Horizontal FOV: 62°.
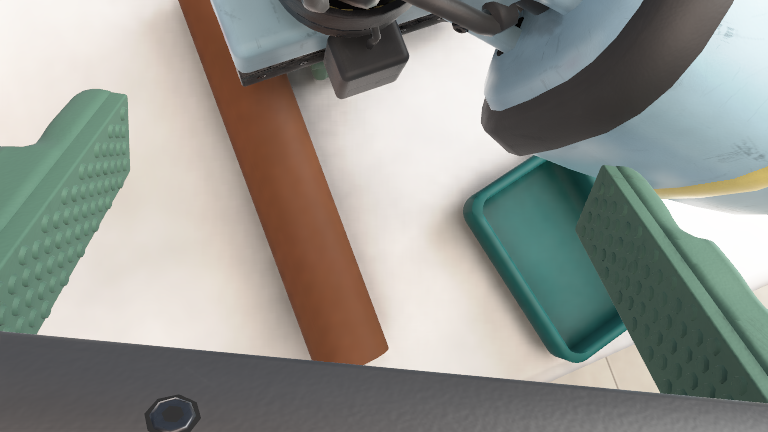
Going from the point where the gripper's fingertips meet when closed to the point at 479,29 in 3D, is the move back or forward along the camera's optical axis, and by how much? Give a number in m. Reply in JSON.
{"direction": "forward", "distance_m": 0.030}

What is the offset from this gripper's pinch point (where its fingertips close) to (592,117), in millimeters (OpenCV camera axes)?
(57, -14, 13)

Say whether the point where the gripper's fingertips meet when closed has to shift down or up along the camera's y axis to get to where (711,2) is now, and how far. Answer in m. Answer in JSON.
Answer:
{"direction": "up", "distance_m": 0.035}

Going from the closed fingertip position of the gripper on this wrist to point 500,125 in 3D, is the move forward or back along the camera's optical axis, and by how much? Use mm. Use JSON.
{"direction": "forward", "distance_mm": 56}

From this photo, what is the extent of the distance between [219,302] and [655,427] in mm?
339

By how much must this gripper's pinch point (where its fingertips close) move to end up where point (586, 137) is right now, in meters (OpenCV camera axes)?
(0.059, -0.010, 0.022)

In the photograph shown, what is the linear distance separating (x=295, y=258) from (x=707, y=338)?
26.2 cm

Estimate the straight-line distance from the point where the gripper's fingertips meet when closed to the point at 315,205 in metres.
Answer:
0.203

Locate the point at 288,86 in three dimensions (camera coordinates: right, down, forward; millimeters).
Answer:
(-55, -74, 364)

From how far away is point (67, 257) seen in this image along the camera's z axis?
4.40 inches

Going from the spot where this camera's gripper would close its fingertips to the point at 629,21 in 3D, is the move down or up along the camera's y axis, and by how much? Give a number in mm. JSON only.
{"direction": "up", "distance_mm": 34}

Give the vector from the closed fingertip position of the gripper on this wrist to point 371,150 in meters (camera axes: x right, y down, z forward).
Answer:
(-0.005, -0.030, 0.249)

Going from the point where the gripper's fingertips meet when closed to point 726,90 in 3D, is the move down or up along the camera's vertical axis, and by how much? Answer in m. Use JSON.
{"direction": "up", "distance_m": 0.018}

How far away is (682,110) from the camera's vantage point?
0.511ft

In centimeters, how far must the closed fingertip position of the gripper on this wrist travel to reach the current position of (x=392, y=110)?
25.9

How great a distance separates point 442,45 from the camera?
41.3 centimetres

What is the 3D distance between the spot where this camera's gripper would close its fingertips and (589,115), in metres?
0.060

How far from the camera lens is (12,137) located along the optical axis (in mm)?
370

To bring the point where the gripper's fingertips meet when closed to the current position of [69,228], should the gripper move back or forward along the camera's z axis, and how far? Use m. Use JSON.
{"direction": "back", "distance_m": 0.040}
